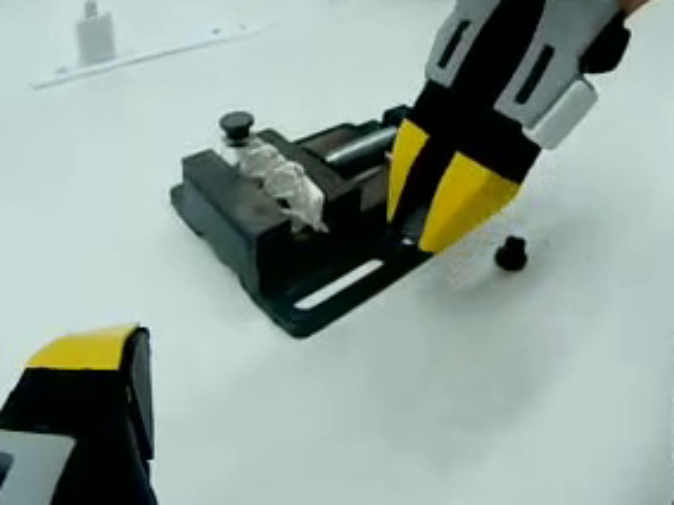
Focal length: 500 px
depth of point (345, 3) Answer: 67 centimeters
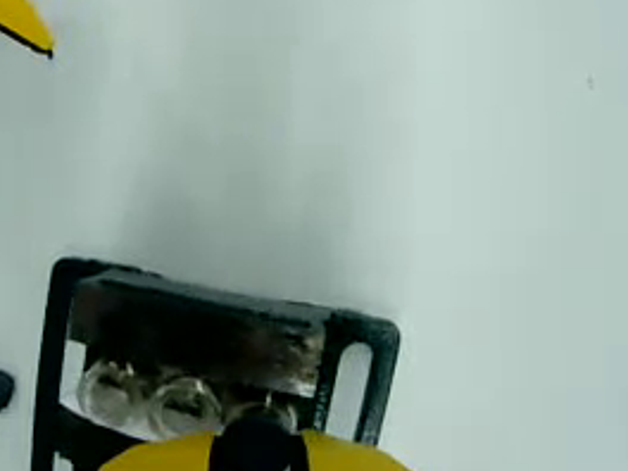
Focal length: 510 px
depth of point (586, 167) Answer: 19 centimeters
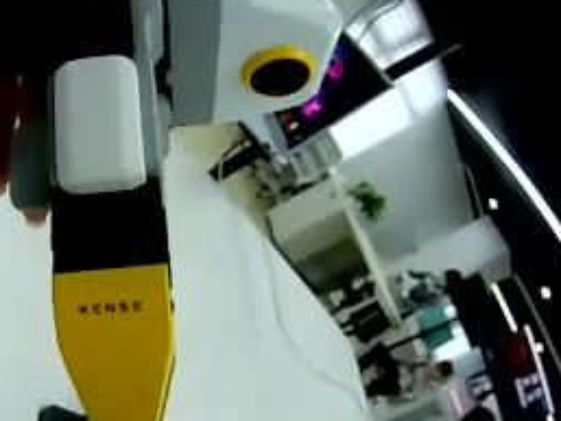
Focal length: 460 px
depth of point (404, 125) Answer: 513 centimeters
